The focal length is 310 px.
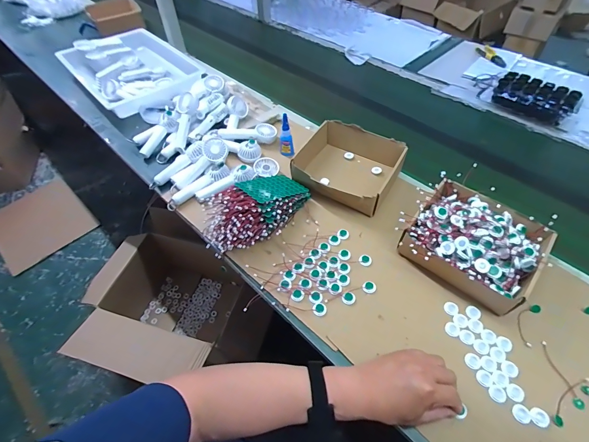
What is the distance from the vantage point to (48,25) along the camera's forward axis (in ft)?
4.484

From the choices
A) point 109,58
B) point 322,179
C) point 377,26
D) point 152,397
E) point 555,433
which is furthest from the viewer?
point 377,26

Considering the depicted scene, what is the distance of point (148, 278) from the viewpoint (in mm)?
1271

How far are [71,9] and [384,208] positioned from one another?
1709 millimetres

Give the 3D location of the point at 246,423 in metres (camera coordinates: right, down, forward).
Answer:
(-0.061, 0.256, 0.396)

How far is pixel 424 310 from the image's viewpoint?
0.542 meters

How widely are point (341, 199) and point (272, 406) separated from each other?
0.407 meters

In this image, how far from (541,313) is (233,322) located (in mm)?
800

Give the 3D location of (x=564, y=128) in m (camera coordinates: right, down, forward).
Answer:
(0.728, -0.249, 0.841)

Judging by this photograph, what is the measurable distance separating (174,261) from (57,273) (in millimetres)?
589

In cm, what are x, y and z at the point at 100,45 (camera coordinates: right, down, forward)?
(-65.1, -59.0, 104.8)

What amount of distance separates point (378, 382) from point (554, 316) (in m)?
0.342

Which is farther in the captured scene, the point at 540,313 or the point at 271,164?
the point at 271,164

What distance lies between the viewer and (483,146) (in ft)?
3.266

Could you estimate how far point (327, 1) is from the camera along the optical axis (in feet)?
4.448

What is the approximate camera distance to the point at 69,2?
1.407 metres

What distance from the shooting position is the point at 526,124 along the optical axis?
2.879ft

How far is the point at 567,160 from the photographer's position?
852 millimetres

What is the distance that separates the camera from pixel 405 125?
1.133 m

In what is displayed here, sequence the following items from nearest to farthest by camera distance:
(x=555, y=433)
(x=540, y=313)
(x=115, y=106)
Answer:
1. (x=555, y=433)
2. (x=540, y=313)
3. (x=115, y=106)

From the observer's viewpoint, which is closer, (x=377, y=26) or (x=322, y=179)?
(x=322, y=179)

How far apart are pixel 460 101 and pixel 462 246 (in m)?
0.634

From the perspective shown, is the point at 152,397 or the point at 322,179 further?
the point at 322,179
